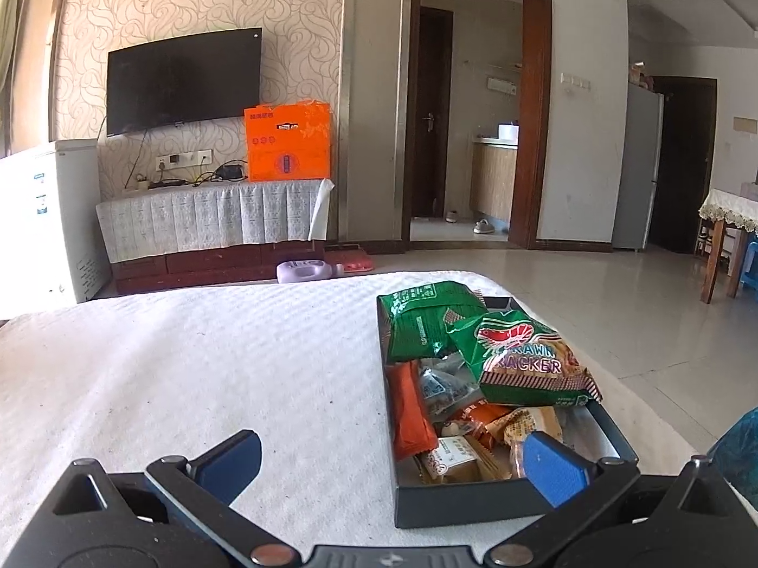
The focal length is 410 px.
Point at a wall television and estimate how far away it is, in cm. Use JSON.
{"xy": [182, 82], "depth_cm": 166.2}
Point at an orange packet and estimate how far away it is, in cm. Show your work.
Location: (409, 418)
Edge pixels: (389, 412), (426, 408)
Apparent size = sqrt((426 - 389)^2 + (412 - 408)^2) = 37 px
Physical size ≈ 2.9 cm
Distance = focal length * physical size / apparent size = 410 * 2.9 / 37 = 32.1 cm
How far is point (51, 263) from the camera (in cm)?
139.4
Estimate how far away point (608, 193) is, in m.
2.729
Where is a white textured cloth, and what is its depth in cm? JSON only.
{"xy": [177, 379], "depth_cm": 38.0}
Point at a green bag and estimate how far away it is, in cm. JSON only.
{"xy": [426, 324], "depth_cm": 40.9}
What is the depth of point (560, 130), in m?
2.400
